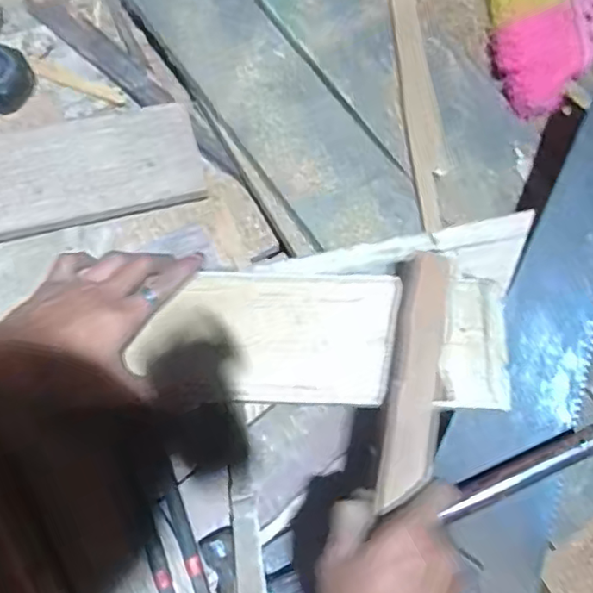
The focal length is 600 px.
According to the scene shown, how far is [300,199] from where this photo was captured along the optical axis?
592 mm

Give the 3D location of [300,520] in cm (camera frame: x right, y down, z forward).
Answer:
(0.3, 19.4, 52.3)

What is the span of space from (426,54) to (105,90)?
1.149 ft

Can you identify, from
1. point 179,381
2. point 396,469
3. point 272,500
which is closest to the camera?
point 396,469

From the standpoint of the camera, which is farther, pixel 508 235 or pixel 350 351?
pixel 508 235

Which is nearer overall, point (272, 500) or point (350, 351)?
point (350, 351)

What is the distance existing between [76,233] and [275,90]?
0.814ft

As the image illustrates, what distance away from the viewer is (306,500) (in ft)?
1.734

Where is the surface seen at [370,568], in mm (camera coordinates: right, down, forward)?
(44, 162, 360)

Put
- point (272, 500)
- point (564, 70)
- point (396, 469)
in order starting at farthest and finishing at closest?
1. point (564, 70)
2. point (272, 500)
3. point (396, 469)

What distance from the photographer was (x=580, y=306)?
50.3 cm

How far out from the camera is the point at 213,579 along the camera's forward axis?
50.0 cm

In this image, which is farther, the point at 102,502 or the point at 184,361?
the point at 102,502

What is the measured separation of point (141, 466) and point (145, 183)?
12.23 inches

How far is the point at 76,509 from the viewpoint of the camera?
0.647 m

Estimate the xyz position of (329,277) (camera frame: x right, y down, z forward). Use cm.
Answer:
(2.8, -1.6, 50.4)

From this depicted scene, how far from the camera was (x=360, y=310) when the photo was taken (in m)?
0.480

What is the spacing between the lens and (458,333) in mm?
473

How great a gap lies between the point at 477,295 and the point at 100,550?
46.8cm

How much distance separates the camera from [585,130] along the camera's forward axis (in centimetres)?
52.3

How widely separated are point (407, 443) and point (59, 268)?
296 mm

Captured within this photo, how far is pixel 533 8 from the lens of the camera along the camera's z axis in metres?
0.628

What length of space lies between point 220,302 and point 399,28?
0.369 m
